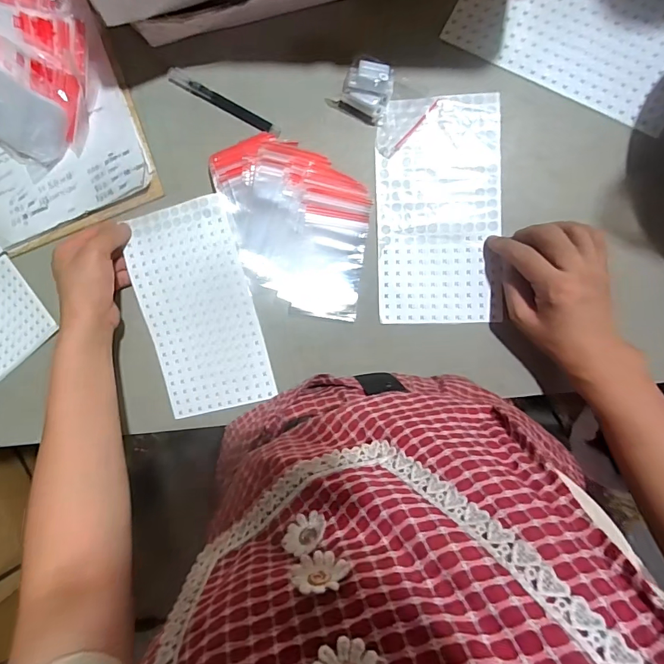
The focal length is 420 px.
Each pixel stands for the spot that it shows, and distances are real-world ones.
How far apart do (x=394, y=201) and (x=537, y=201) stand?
0.144 metres

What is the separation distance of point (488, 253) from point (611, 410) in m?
0.177

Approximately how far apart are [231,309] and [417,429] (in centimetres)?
26.3

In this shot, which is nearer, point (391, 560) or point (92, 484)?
point (391, 560)

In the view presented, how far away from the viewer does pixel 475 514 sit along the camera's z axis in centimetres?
22.6

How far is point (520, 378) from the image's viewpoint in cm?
47.2

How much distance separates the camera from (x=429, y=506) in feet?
0.768

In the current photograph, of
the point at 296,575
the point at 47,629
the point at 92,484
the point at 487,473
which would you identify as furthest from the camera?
the point at 92,484

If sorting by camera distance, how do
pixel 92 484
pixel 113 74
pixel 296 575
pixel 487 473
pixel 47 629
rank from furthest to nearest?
pixel 113 74 > pixel 92 484 > pixel 47 629 > pixel 487 473 > pixel 296 575

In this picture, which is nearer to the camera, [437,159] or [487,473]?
[487,473]

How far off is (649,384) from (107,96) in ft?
1.985

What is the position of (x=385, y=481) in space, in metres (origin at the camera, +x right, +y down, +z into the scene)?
(0.029, 0.083, 0.254)

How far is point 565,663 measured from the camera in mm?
178

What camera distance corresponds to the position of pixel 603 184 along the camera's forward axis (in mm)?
443

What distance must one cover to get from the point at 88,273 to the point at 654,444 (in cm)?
51.7

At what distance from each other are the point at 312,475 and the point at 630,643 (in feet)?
0.512

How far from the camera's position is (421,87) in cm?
42.9

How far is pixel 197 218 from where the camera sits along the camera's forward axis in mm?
435

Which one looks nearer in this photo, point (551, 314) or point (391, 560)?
point (391, 560)

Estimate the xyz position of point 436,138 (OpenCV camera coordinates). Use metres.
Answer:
(0.107, -0.205, 0.440)

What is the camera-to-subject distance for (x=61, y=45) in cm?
39.6

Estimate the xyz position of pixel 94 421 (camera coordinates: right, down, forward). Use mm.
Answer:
(-219, 80, 378)

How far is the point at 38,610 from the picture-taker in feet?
1.016
